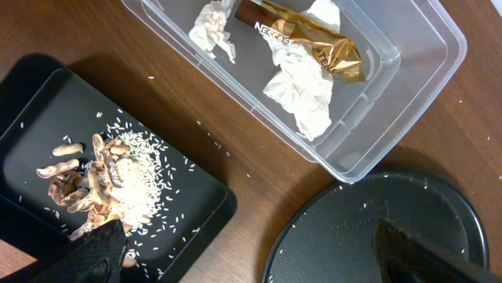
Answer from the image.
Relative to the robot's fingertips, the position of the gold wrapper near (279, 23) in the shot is higher.
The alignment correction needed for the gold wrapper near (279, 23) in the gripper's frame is 3cm to the right and 7cm up.
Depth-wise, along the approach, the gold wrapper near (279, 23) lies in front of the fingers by 24cm.
